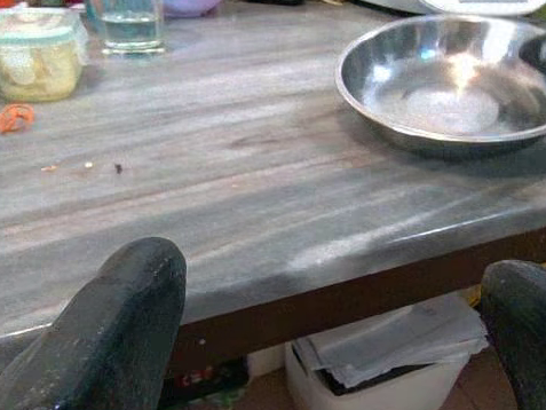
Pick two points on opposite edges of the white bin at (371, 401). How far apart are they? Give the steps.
Real size ≈ 29.6 cm
Opposite edges: (292, 396), (439, 406)
Size in the image = √((439 − 292)² + (406 − 396)²) = 147 px
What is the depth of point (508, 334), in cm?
9.0
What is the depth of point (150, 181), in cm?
24.7
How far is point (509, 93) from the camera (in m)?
0.322
